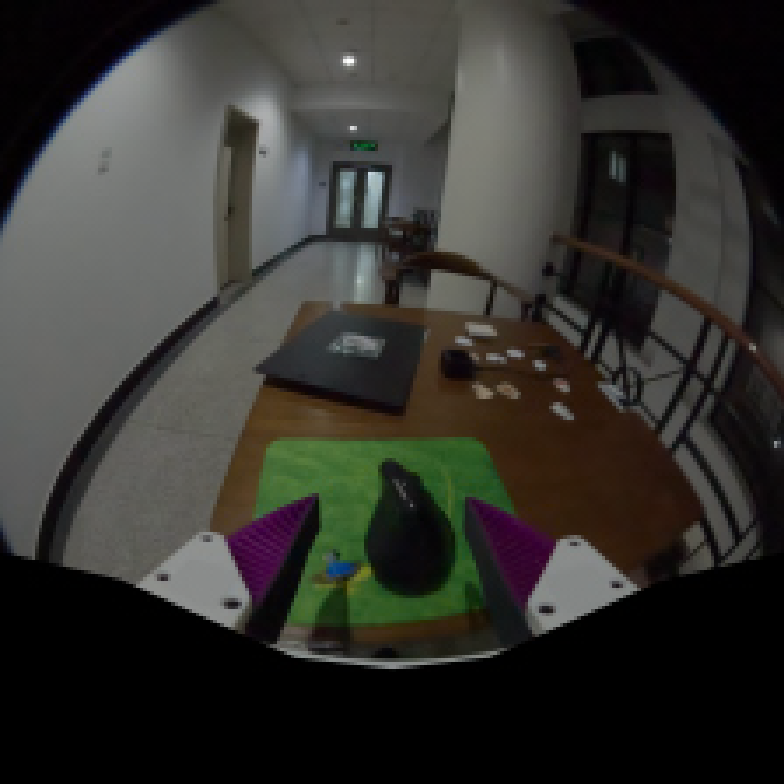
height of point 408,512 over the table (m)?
Its height is 0.073 m.

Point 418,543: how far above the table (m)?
Its height is 0.059 m.

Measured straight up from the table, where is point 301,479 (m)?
It's 0.000 m up.

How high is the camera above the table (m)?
The camera is at 0.253 m.

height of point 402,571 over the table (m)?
Its height is 0.037 m.

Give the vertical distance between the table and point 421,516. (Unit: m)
It's 0.071 m up.

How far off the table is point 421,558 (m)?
It's 0.049 m up.

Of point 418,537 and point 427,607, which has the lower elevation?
It's point 427,607.

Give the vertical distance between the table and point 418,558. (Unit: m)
It's 0.049 m up.

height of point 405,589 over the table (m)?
Its height is 0.017 m.

